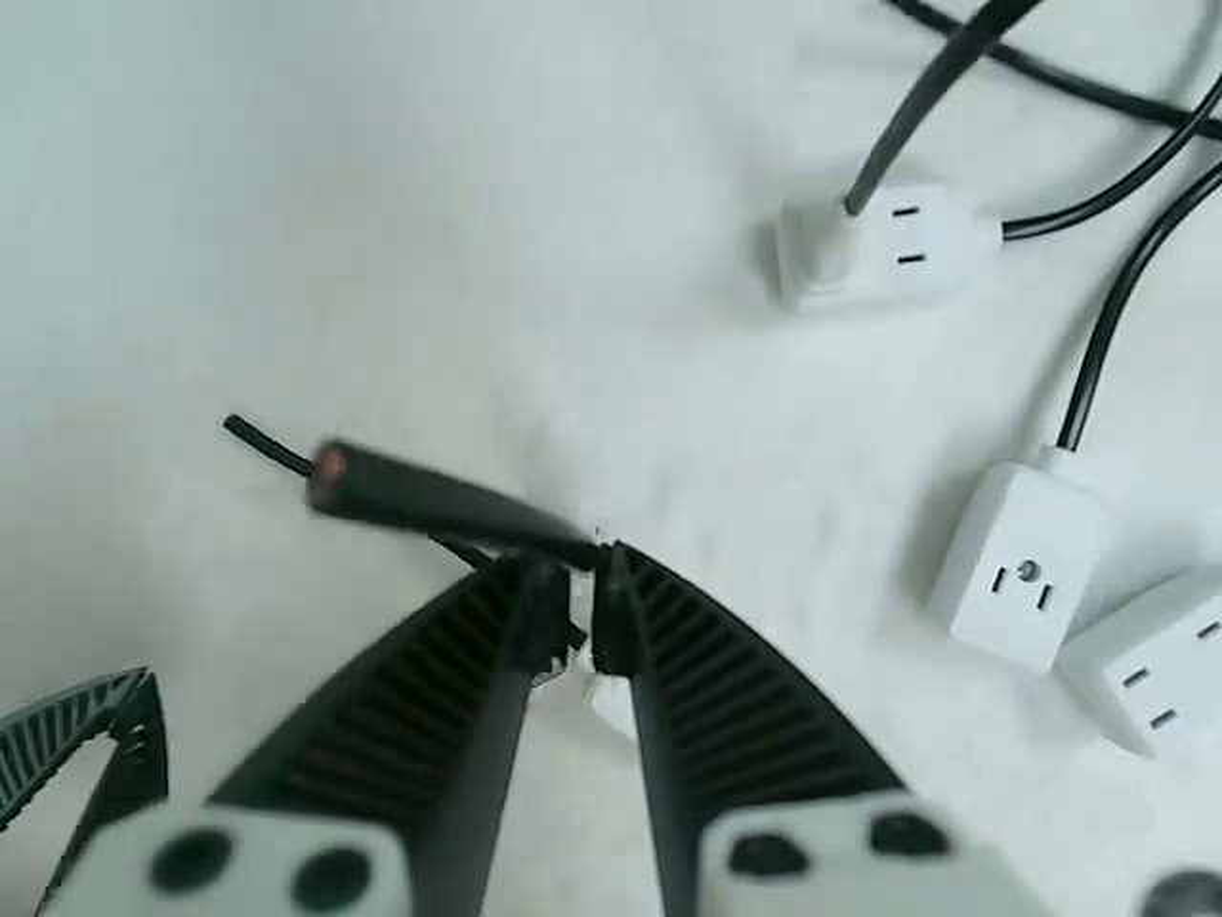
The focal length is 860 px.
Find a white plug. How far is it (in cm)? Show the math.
Pixel: (1033, 535)
Edge pixels: (981, 648), (1070, 453)
Size in pixels = sqrt((1070 - 981)**2 + (648 - 453)**2) = 214 px
Real size ~ 5.5 cm
Depth = focal length * real size / size in pixels = 860 * 5.5 / 214 = 22.1 cm
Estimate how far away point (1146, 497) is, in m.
0.235
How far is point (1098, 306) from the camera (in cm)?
23.4
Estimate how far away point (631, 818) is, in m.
0.252
